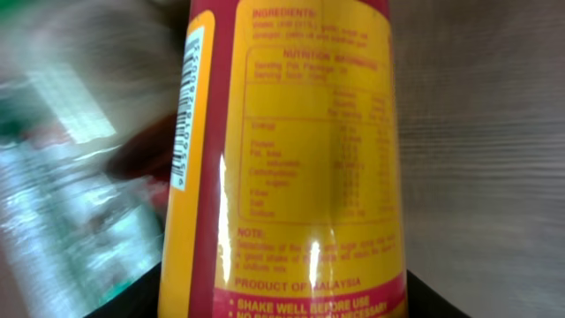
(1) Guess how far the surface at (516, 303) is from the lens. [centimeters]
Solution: About 13.8 centimeters from the camera.
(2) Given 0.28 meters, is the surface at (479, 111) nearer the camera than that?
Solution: Yep.
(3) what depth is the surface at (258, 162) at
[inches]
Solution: The surface at (258, 162) sits about 2.1 inches away.
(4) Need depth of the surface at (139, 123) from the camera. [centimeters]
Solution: Somewhere near 18.3 centimeters.
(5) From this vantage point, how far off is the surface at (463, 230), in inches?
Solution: The depth is 5.5 inches.
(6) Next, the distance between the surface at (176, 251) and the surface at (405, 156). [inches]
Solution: That's roughly 4.7 inches.
